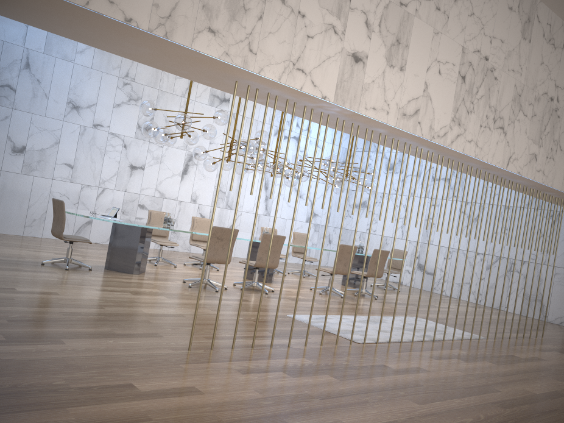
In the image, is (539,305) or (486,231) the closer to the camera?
(539,305)

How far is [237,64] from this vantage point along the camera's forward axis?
4518 millimetres

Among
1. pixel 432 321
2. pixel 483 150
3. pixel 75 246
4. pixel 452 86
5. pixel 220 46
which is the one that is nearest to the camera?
pixel 220 46

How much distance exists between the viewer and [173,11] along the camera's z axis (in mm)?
4097

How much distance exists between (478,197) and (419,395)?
1007cm

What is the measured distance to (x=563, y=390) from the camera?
5814mm

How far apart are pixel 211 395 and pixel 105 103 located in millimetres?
9519

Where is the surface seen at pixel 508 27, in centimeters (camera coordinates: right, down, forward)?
(305, -248, 723)

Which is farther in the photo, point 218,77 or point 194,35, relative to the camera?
point 218,77

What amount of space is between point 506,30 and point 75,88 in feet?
28.0

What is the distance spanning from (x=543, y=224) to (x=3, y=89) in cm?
1198

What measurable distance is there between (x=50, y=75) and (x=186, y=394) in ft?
30.7

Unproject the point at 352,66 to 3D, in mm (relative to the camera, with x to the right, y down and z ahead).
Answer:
(706, -1452, 5397)

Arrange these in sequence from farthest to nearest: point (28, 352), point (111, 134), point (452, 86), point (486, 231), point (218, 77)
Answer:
point (486, 231) > point (111, 134) > point (452, 86) > point (218, 77) > point (28, 352)

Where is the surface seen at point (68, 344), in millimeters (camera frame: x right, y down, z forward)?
(-1735, 1076, 4409)

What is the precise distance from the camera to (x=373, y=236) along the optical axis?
53.2 ft

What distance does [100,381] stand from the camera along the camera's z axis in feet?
12.2

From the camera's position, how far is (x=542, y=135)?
8.17 meters

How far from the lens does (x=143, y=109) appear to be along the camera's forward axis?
29.8 ft

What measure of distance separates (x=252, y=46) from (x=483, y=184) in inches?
180

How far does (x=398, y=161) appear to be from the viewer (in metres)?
15.9

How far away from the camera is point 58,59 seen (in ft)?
36.7

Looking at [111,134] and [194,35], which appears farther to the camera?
[111,134]
